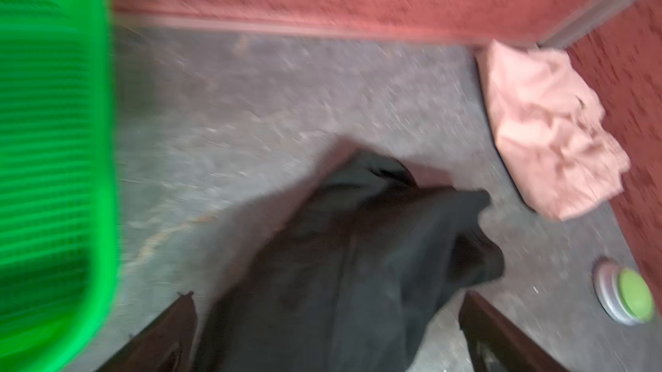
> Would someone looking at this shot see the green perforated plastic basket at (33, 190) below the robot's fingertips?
No.
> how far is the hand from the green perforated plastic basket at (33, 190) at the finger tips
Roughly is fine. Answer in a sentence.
The separation between the fingertips and the green perforated plastic basket at (33, 190) measures 346mm.
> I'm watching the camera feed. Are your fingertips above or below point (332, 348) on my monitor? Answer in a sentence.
In the picture, the fingertips are above point (332, 348).
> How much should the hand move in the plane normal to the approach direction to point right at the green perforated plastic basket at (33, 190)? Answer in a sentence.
To line the gripper up with the green perforated plastic basket at (33, 190) in its own frame, it should move 295mm left and 64mm down.
